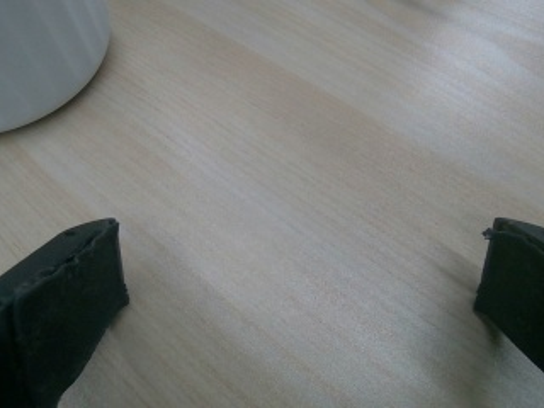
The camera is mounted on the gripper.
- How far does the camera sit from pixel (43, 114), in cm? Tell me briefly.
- Around 12.1 centimetres.
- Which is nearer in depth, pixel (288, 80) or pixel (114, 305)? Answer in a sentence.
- The closer one is pixel (114, 305).
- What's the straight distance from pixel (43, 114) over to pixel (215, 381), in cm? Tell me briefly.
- About 10.1 centimetres apart.
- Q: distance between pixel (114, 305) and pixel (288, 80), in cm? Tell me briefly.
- 9.5 centimetres or so.
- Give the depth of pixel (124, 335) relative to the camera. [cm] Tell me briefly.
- Estimated at 9.3 centimetres.
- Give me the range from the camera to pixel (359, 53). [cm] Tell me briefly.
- 14.1 centimetres.
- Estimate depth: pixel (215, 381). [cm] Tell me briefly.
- Depth: 8.9 centimetres.
